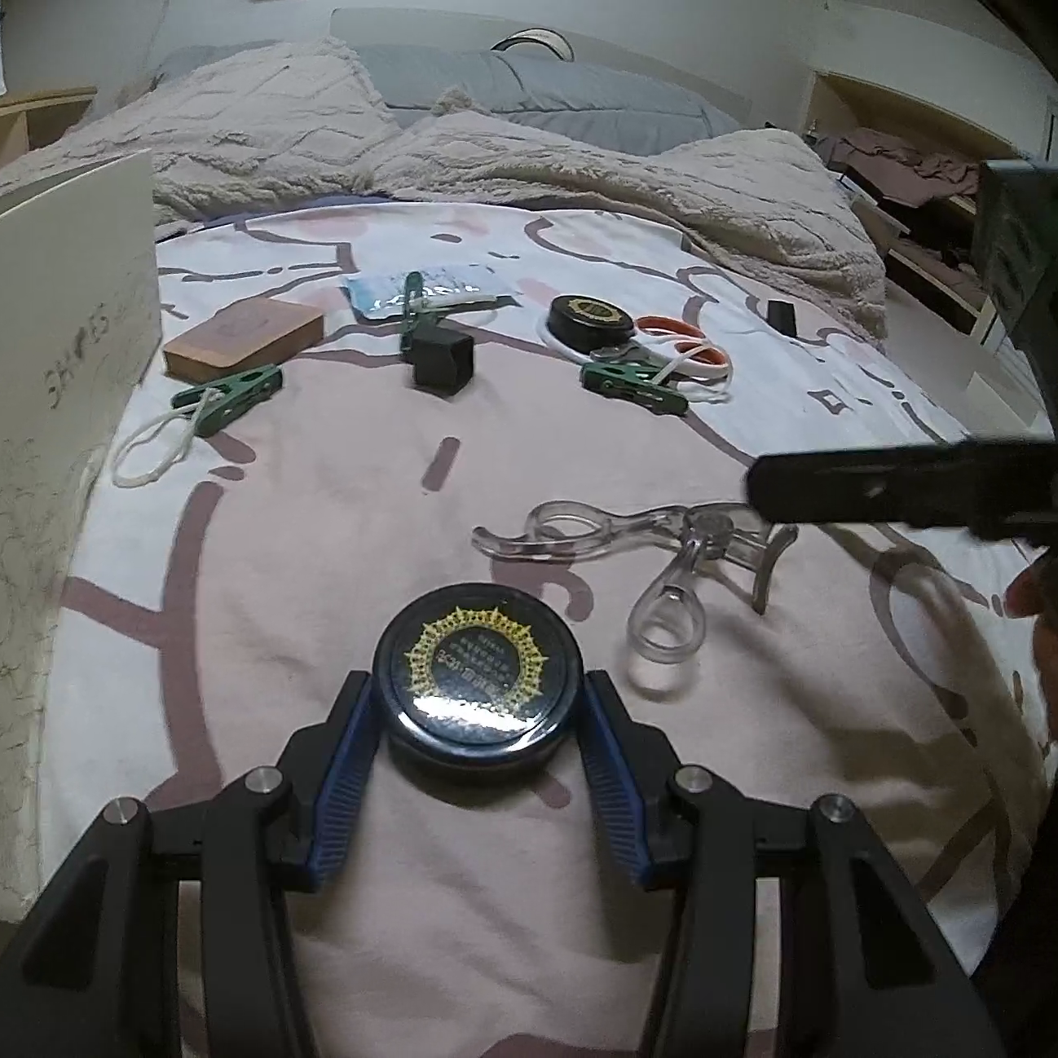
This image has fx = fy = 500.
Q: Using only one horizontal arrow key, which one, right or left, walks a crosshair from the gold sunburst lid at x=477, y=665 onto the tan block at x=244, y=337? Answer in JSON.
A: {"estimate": "left"}
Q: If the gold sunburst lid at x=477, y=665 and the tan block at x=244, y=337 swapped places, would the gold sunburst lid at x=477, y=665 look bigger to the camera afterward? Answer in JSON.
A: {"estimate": "no"}
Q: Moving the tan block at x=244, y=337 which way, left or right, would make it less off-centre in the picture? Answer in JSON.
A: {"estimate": "right"}
